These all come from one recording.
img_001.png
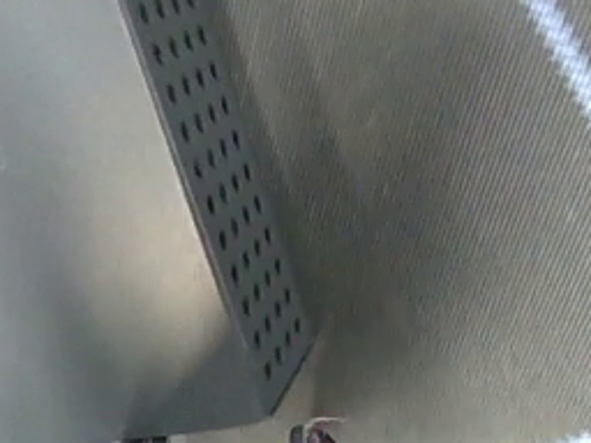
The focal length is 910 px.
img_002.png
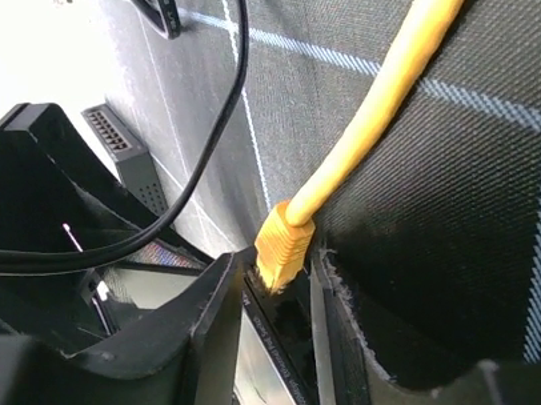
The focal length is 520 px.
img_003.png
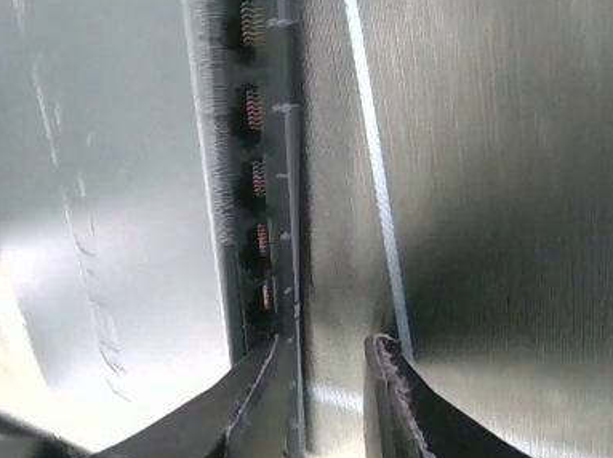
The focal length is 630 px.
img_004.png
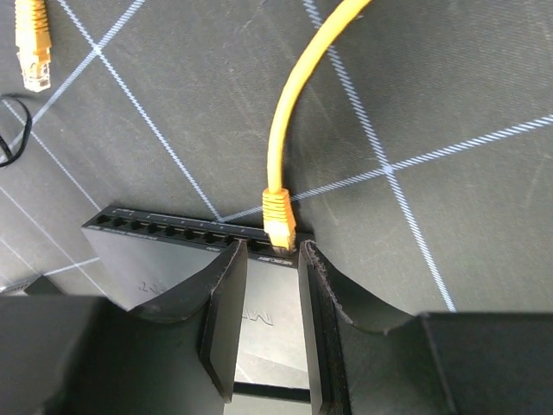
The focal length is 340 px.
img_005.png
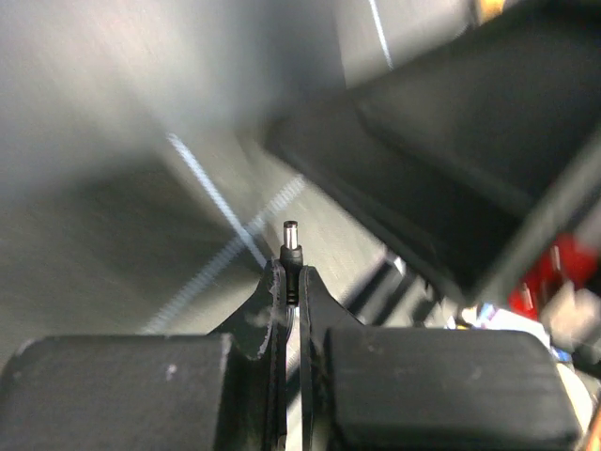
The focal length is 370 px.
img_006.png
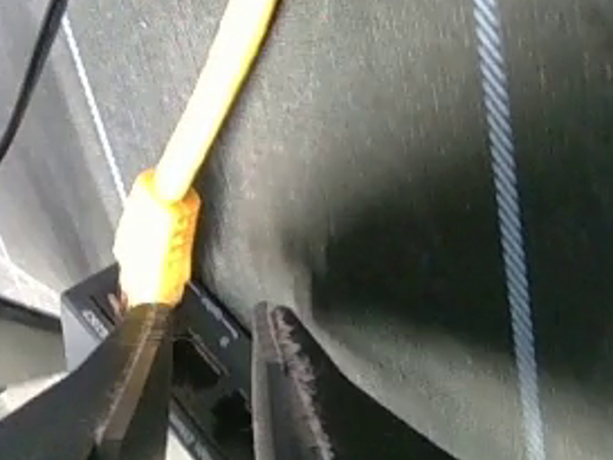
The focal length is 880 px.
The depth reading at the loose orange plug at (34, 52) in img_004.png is 15.9 cm.
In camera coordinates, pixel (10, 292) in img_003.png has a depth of 26.6 cm.
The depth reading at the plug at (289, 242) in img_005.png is 12.5 cm.
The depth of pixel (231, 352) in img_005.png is 3.7 cm.
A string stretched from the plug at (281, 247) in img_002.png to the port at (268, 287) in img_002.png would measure 2.0 cm.
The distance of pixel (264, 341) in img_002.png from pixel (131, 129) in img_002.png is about 29.0 cm.
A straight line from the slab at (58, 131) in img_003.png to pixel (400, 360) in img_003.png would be 10.2 cm long.
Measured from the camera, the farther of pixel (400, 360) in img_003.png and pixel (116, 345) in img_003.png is pixel (116, 345) in img_003.png.
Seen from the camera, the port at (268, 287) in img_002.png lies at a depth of 15.4 cm.
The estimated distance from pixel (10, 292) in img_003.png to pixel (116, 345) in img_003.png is 10.7 cm.
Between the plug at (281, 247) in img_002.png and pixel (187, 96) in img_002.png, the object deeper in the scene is pixel (187, 96) in img_002.png.
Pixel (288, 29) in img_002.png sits 11.7 cm from the camera.
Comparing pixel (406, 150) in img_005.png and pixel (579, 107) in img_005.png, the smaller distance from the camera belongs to pixel (579, 107) in img_005.png.
